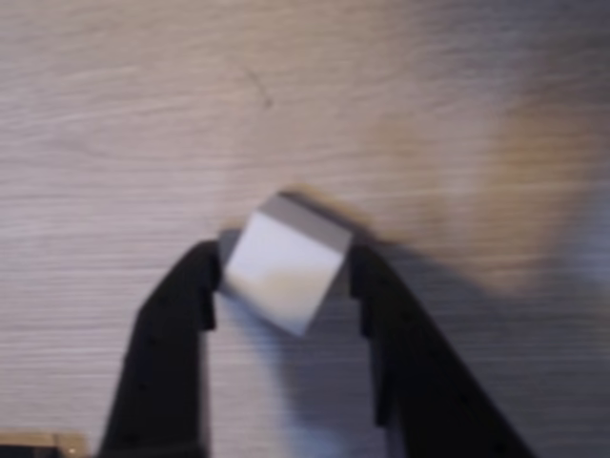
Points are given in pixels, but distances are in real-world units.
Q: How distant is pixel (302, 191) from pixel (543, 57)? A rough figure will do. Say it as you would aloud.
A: Four inches
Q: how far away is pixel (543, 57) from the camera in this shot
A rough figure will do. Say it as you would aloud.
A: Four inches
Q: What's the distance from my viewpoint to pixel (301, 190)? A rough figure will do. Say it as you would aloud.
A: Five inches
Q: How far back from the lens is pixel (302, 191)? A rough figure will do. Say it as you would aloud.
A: Five inches
